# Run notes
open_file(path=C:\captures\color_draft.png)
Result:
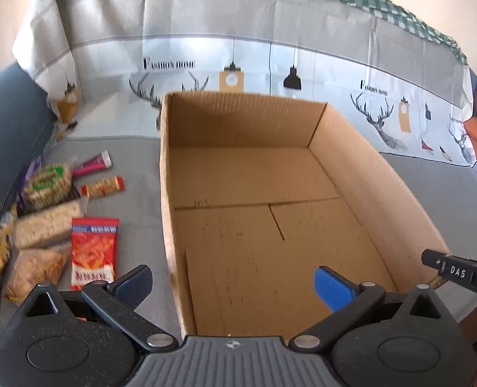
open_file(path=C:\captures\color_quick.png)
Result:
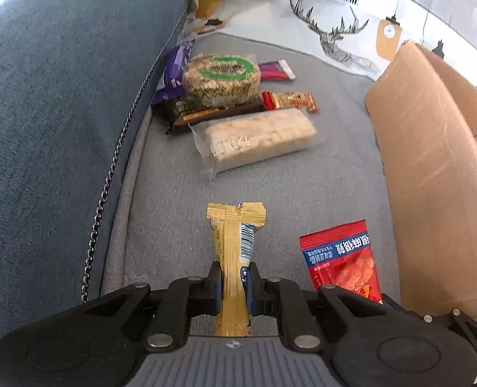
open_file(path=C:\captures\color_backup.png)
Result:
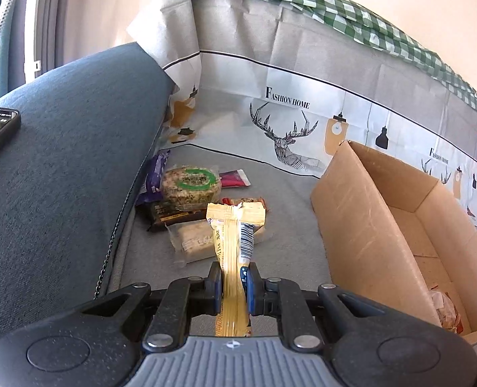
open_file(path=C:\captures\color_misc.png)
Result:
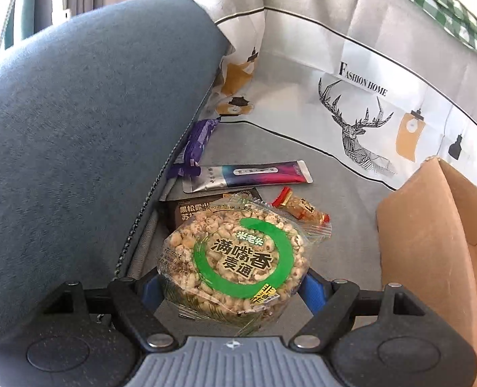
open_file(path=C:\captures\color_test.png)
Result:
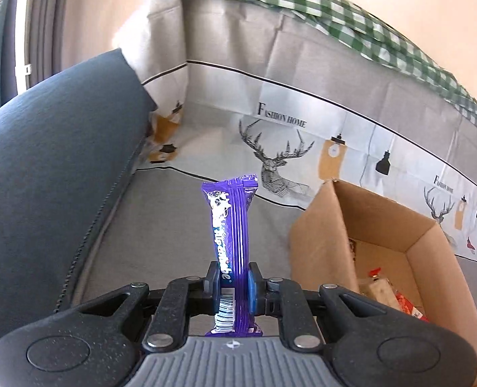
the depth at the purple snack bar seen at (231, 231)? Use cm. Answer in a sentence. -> The depth of the purple snack bar seen at (231, 231) is 14.1 cm.
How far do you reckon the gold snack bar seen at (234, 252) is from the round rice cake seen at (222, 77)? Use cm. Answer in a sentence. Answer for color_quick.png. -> Measured in 3D, the distance from the gold snack bar seen at (234, 252) to the round rice cake seen at (222, 77) is 17.3 cm.
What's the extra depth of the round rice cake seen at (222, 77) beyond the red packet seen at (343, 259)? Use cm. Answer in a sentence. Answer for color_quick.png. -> Along the viewing axis, the round rice cake seen at (222, 77) lies beyond the red packet seen at (343, 259) by 6.5 cm.
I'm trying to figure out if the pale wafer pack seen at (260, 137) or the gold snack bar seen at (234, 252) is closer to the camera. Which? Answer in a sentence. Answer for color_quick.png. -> Out of the pale wafer pack seen at (260, 137) and the gold snack bar seen at (234, 252), closest to the camera is the gold snack bar.
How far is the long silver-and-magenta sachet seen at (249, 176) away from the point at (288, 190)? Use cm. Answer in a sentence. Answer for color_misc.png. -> The long silver-and-magenta sachet seen at (249, 176) and the point at (288, 190) sit about 5.0 cm from each other.
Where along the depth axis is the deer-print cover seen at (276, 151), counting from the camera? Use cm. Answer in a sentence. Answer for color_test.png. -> Seen from the camera, the deer-print cover seen at (276, 151) lies at a depth of 58.1 cm.
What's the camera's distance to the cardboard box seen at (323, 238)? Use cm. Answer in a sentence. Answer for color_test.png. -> From where the picture was taken, the cardboard box seen at (323, 238) is about 30.0 cm away.
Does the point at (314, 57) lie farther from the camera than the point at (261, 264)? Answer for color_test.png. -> Yep
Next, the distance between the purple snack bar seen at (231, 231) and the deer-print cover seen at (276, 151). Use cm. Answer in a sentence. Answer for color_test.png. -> The deer-print cover seen at (276, 151) lies at a distance from the purple snack bar seen at (231, 231) of about 46.6 cm.
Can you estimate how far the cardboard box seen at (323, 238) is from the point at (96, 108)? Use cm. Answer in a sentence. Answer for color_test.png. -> The estimated distance from the cardboard box seen at (323, 238) to the point at (96, 108) is 33.4 cm.
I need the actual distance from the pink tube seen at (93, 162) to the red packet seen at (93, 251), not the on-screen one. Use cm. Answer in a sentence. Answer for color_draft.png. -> The segment joining the pink tube seen at (93, 162) and the red packet seen at (93, 251) has a length of 18.2 cm.
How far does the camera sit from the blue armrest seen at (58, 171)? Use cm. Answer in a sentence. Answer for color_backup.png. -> Judging by eye, the blue armrest seen at (58, 171) is 13.9 cm from the camera.
